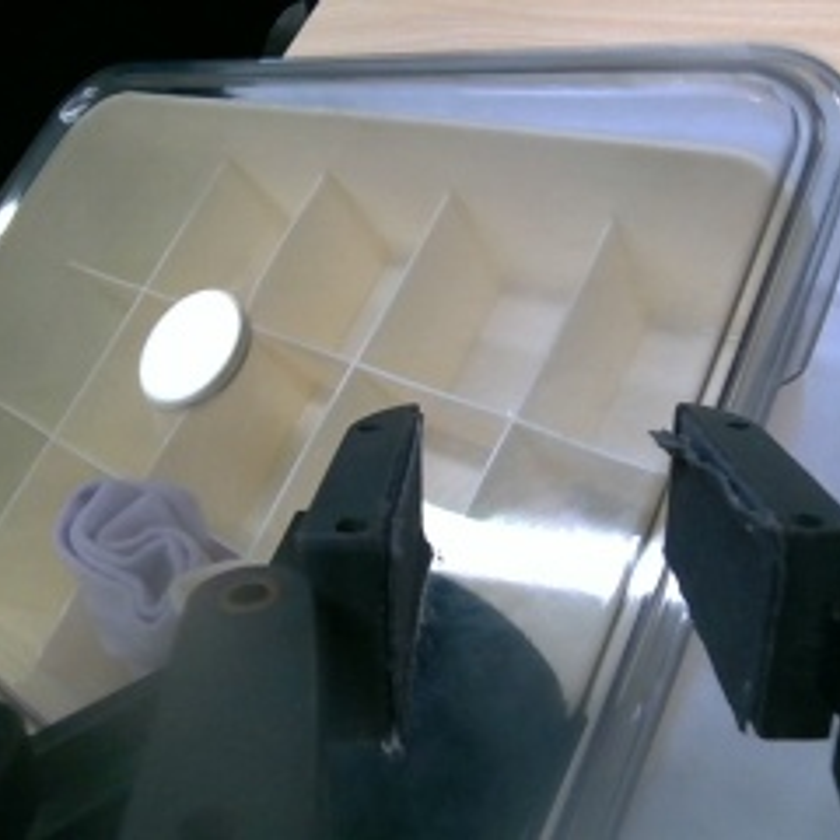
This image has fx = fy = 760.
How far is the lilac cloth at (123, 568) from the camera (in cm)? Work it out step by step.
True size: about 4.1 cm
Edges: (93, 616), (176, 487)
Size in the image = sqrt((176 - 93)^2 + (616 - 487)^2) = 153 px
Distance = focal length * true size / size in the image = 760 * 4.1 / 153 = 20.4 cm
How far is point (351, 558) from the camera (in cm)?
7.1
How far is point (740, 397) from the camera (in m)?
0.14
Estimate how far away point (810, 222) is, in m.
0.15
